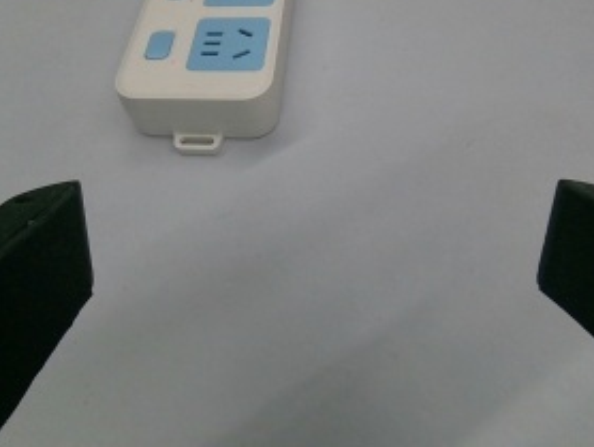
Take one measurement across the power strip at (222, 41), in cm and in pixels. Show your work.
Actual size ≈ 7.4 cm
Edges: (132, 30), (285, 49)
Size in the image = √((285 - 132)² + (49 - 30)²) = 154 px
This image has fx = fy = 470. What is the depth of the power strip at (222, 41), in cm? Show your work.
Depth = focal length × actual size / size in the image = 470 × 7.4 / 154 = 22.6 cm
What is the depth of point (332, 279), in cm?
17.8
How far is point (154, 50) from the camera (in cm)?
21.0
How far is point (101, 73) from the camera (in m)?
0.248
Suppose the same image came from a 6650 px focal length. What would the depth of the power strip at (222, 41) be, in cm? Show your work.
Depth = focal length × actual size / size in the image = 6650 × 7.4 / 154 = 319.5 cm
